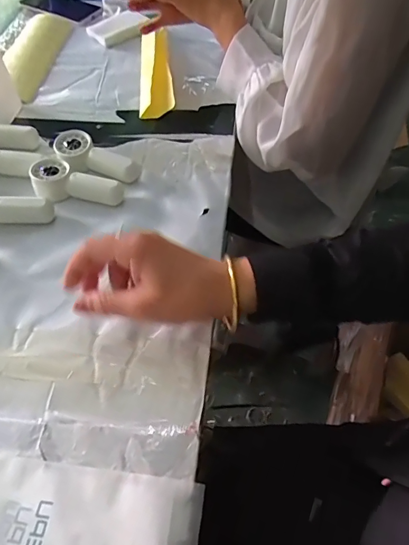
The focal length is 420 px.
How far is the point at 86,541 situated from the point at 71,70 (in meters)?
0.68

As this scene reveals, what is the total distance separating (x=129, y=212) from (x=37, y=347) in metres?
0.19

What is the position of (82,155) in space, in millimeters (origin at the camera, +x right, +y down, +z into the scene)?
(-153, -147, 521)

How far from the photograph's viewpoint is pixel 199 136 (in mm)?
586

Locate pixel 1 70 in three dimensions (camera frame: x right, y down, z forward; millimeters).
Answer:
(-280, -279, 572)

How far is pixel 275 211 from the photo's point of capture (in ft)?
2.24

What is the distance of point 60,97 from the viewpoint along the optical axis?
0.65 m

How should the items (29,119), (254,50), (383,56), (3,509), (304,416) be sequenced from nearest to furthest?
(3,509) → (383,56) → (254,50) → (29,119) → (304,416)

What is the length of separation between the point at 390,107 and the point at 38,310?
49.5 centimetres

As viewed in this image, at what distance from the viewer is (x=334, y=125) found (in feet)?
1.69

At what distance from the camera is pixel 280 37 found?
507 millimetres

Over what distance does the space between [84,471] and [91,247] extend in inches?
7.04

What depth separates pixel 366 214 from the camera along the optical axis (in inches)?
57.37

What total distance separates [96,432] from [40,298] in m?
0.15

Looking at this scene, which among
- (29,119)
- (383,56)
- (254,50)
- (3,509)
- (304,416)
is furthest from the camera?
(304,416)

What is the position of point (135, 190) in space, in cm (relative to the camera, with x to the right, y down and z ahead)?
(-8.6, -10.3, 51.8)

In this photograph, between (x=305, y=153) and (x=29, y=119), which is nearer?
(x=305, y=153)

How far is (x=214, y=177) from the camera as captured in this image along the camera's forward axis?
54.5cm

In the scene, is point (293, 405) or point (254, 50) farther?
point (293, 405)

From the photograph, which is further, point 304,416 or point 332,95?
point 304,416

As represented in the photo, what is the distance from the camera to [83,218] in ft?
1.63

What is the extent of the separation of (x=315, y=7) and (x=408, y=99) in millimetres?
202

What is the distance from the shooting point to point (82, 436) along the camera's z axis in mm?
346
